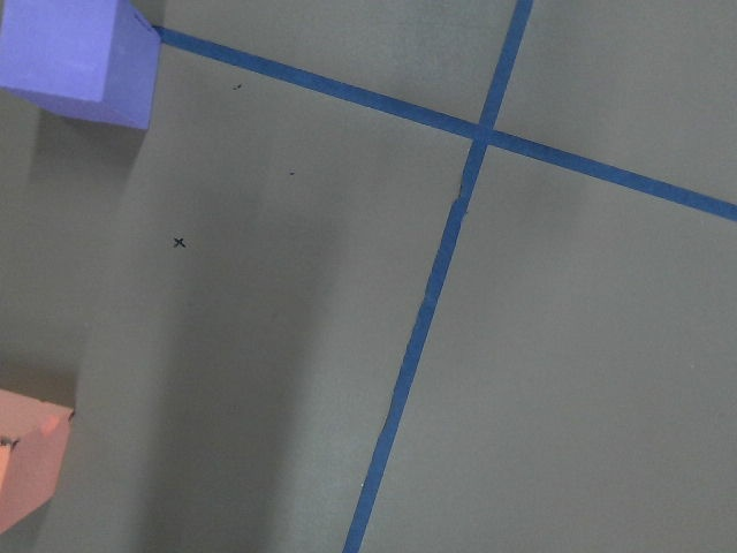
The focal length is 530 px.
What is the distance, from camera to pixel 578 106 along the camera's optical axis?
13.47 inches

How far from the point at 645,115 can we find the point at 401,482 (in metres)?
0.285

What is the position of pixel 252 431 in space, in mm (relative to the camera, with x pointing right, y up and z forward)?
(-76, -102, 346)

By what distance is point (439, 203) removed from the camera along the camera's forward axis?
343mm

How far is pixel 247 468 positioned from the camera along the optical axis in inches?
13.64

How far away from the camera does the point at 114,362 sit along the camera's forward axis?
1.128 feet

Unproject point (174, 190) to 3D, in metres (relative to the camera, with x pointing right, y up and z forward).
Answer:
(-0.125, 0.054, 0.341)

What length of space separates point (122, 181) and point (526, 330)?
0.277 m

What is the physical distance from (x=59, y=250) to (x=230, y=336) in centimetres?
12.3

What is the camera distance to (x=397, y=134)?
341 mm

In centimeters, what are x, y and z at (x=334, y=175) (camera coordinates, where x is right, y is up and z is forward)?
(-2.3, 6.4, 34.2)

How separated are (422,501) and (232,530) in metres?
0.125

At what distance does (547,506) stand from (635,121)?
10.11 inches

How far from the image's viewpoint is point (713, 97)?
0.343 m

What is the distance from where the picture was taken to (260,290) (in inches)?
13.52

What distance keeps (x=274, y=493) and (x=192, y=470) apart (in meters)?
0.055

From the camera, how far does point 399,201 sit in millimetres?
343

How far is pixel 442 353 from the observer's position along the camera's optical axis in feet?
1.134
